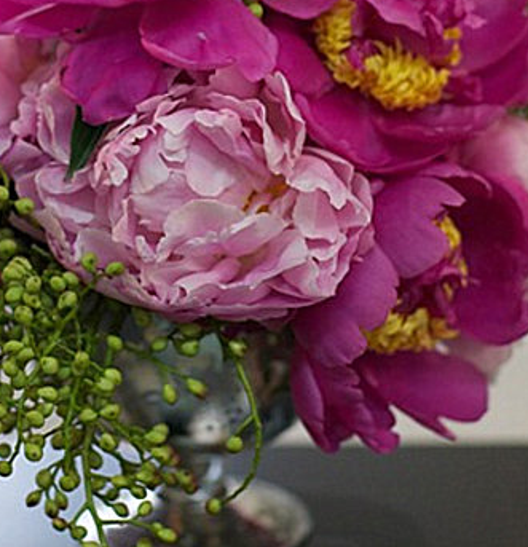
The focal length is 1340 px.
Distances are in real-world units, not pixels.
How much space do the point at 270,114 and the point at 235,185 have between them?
4 centimetres

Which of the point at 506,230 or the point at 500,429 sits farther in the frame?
the point at 500,429

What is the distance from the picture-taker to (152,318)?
0.60m

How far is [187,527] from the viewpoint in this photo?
0.73 meters

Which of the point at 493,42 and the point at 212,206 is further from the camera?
the point at 493,42

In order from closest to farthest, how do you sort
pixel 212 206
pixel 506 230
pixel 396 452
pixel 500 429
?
pixel 212 206 < pixel 506 230 < pixel 396 452 < pixel 500 429

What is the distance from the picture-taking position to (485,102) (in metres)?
0.63

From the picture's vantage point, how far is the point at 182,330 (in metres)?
0.56

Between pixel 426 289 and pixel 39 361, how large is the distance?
180 mm

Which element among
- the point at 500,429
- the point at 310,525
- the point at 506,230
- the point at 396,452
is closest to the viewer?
the point at 506,230

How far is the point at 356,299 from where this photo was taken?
57 centimetres

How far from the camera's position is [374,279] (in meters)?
0.56

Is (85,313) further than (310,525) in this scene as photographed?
No

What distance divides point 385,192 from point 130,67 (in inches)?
4.9

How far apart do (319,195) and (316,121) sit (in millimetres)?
37

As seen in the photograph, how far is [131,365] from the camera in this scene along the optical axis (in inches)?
25.5

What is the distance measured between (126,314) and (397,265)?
128 millimetres

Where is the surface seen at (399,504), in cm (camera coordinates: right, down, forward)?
(8, 14, 82)

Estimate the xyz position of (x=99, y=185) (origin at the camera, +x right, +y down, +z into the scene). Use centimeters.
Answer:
(-7, -4, 54)

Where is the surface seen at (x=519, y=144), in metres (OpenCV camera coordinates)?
(0.12, -0.06, 0.64)

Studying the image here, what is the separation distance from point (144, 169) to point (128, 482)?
12 cm

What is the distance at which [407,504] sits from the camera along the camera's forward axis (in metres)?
0.82

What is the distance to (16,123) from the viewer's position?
563mm
